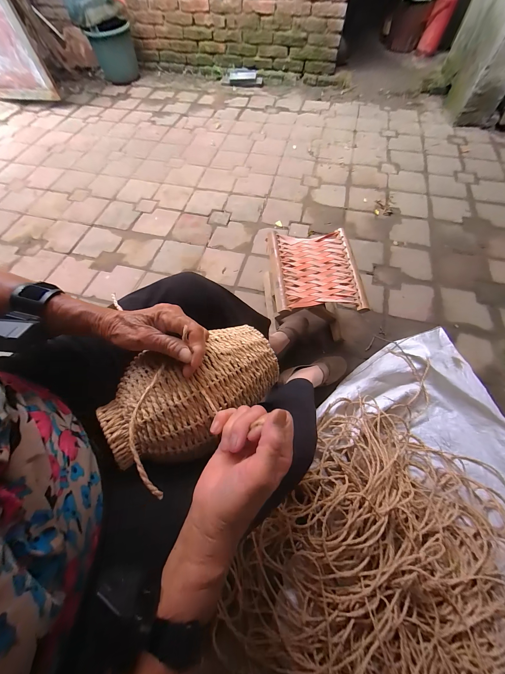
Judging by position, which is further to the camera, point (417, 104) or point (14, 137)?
point (417, 104)

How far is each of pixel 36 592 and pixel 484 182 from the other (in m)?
2.149

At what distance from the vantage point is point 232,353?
33.6 centimetres

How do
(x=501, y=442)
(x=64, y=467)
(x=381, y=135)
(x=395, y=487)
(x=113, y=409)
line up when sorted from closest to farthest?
(x=64, y=467) < (x=113, y=409) < (x=395, y=487) < (x=501, y=442) < (x=381, y=135)

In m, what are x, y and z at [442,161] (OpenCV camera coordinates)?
(1.149, -1.061, 1.465)

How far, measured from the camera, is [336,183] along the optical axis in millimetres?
1372

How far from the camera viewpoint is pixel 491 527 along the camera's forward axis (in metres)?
0.607

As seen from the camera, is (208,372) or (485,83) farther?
(485,83)

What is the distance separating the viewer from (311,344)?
2.899ft

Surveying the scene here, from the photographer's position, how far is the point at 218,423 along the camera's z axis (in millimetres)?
248

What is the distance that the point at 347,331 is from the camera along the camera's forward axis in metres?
0.902

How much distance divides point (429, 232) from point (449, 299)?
0.409 metres

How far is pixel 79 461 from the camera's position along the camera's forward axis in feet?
0.824

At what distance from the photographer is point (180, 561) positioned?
0.203 metres

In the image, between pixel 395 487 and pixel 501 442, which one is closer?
pixel 395 487

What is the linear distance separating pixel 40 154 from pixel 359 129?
2.163 metres

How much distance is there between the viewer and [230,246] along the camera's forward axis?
112.6 cm

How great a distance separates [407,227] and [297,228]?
53.7 cm

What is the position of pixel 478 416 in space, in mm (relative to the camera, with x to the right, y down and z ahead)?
(698, 245, 733)

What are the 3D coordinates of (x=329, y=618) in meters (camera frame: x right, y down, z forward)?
(0.160, 0.586, 0.485)

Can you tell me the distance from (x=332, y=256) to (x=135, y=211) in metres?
1.091

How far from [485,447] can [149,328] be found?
0.983 meters

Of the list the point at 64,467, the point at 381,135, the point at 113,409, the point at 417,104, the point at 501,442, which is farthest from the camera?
the point at 417,104
